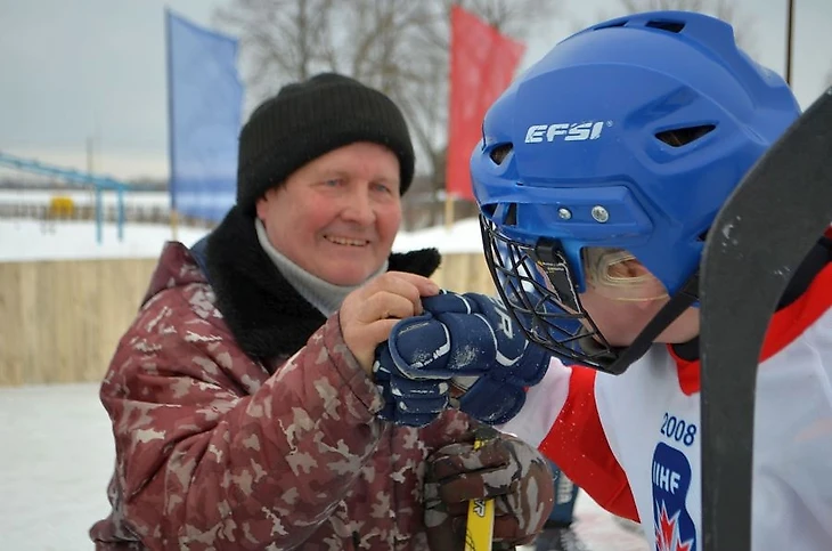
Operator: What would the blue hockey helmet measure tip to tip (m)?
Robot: 0.32 m
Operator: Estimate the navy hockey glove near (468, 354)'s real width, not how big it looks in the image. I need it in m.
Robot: 0.16 m
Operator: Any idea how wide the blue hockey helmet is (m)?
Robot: 0.22 m
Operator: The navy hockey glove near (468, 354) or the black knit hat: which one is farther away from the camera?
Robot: the black knit hat
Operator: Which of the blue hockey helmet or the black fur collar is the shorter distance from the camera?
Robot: the blue hockey helmet
